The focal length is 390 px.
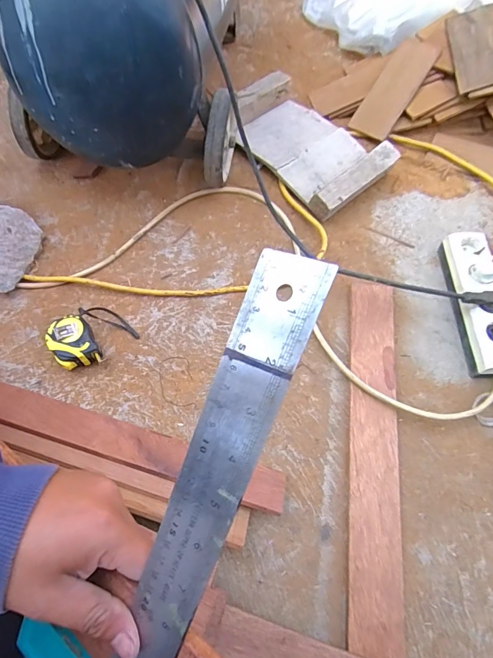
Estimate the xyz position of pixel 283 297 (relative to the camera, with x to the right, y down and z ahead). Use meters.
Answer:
(0.015, -0.012, 0.181)

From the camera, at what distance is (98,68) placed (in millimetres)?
518

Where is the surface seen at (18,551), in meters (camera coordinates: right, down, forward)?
(-0.115, 0.113, 0.168)

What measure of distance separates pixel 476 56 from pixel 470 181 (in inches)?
9.17

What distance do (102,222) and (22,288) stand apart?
188mm

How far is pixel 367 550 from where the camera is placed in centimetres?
48.3

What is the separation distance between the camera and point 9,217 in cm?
63.5

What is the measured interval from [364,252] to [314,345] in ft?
0.676

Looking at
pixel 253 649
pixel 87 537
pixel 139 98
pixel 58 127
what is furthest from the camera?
pixel 58 127

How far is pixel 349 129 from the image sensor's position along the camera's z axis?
872 millimetres

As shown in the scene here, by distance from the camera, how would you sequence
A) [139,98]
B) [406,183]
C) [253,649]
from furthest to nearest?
[406,183] → [139,98] → [253,649]

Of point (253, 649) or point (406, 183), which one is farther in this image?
point (406, 183)

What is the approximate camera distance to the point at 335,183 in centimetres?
73.5

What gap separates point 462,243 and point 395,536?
48.2cm

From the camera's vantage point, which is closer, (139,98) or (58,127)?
(139,98)

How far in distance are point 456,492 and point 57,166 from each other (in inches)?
34.57

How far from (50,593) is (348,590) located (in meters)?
0.410

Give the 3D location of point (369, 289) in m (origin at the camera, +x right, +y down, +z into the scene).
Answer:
(0.194, -0.056, 0.684)

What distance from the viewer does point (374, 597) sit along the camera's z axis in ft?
1.500

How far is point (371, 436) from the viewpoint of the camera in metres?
0.558

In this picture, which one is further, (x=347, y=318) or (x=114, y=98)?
(x=347, y=318)

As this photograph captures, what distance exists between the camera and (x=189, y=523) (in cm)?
18.5

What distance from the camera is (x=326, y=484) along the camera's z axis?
53.0 centimetres
